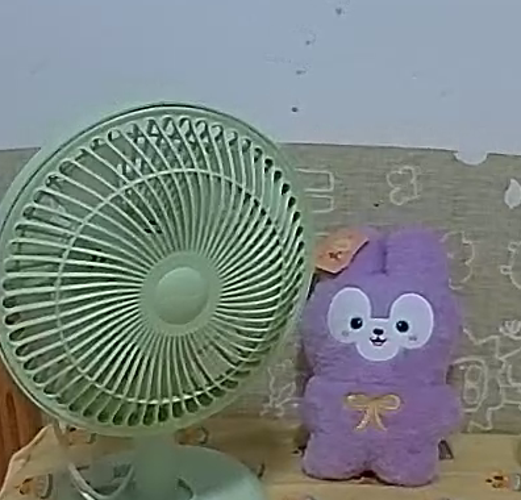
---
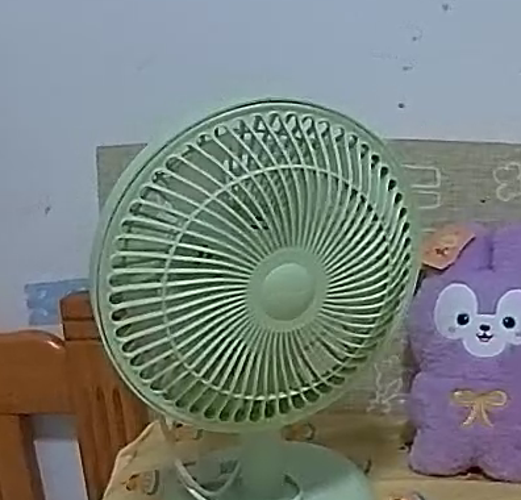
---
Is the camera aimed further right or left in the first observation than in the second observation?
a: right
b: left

a

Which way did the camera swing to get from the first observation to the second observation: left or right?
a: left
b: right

a

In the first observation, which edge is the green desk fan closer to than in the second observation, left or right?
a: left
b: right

a

